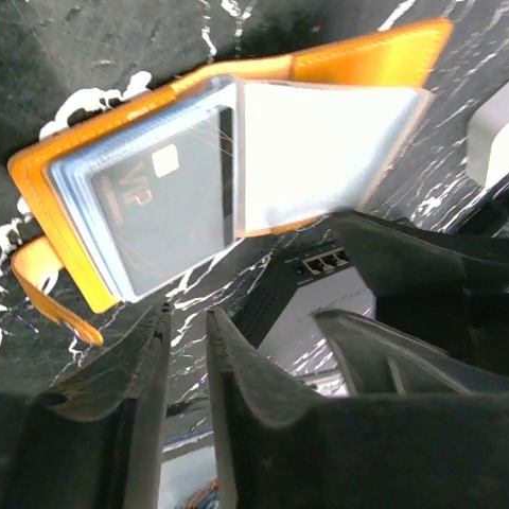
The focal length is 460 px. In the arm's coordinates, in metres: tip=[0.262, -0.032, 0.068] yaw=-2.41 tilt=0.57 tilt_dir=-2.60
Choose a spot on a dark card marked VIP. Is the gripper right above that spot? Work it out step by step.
Dark card marked VIP: at (160, 203)
Where the gripper would land: (125, 225)
Gap right in the image ≈ 0.015 m
Gap up in the image ≈ 0.004 m
Image right, in the arm's axes = (cos(yaw), sin(yaw)) = (cos(-2.41), sin(-2.41)) = (-0.744, -0.668)
Image up, in the arm's axes = (-sin(yaw), cos(yaw)) = (0.668, -0.744)
Move = gap right * image right + gap up * image up = 0.015 * (-0.744, -0.668) + 0.004 * (0.668, -0.744) = (-0.008, -0.013) m
Goal = tip + move = (0.262, -0.032) + (-0.008, -0.013) = (0.254, -0.045) m
Length of the move = sqrt((-0.008)^2 + (-0.013)^2) = 0.015 m
Lined up (within 0.02 m)? 0.015 < 0.02, so yes
